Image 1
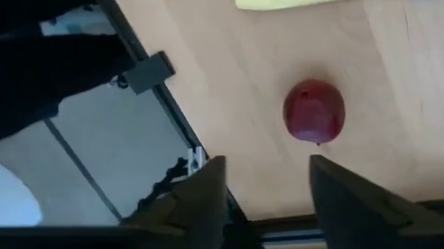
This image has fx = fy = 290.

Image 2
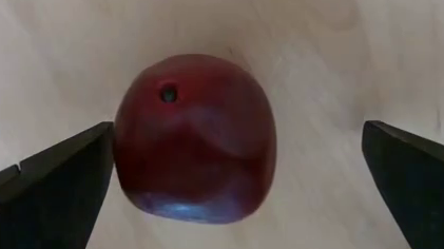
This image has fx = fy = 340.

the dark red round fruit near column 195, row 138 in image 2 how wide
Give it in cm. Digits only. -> 4.1
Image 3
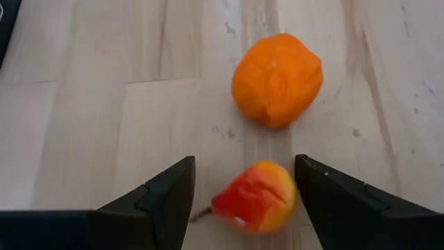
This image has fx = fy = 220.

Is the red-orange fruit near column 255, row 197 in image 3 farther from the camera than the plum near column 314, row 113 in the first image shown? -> no
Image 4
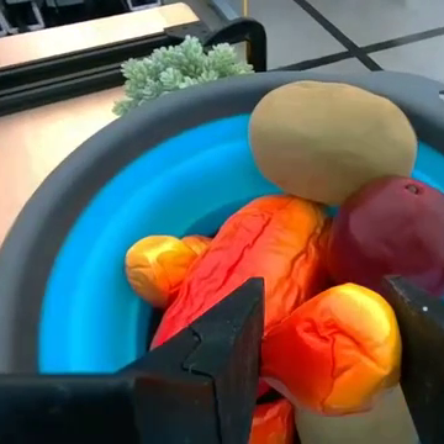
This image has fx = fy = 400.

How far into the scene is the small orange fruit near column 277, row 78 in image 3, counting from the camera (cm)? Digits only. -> 9.1
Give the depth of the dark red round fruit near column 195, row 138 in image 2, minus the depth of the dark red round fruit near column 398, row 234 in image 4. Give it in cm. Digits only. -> -4.6
